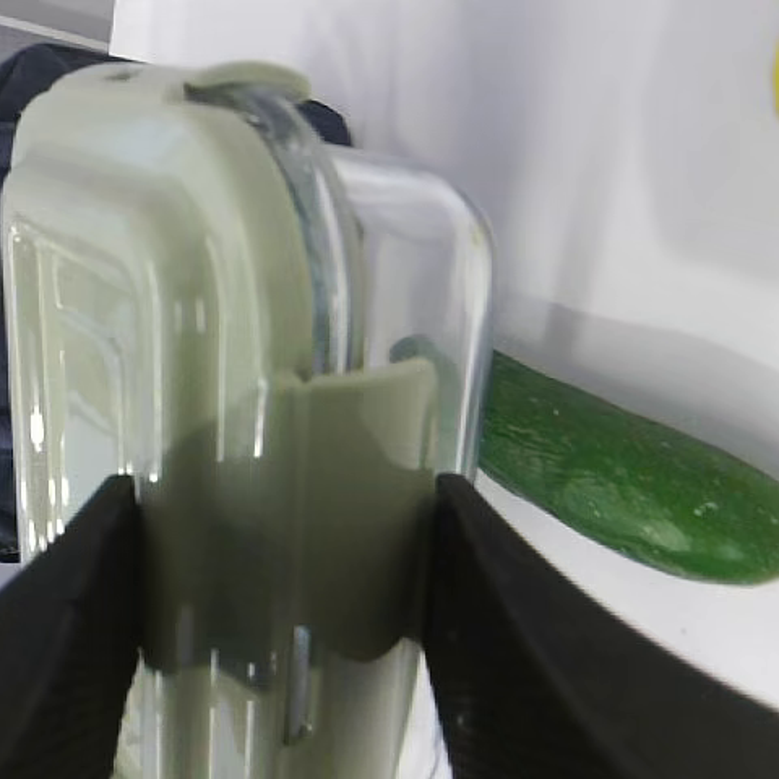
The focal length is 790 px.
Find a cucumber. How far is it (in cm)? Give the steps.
Pixel: (636, 486)
Endpoints: (607, 544), (660, 424)
Span in pixels = √((660 - 607)² + (544 - 424)²) = 131 px
True span ≈ 4.0 cm
Depth = focal length × true span / span in pixels = 790 × 4.0 / 131 = 24.1 cm
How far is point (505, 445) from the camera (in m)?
0.274
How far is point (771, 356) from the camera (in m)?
0.238
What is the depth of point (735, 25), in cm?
25.5
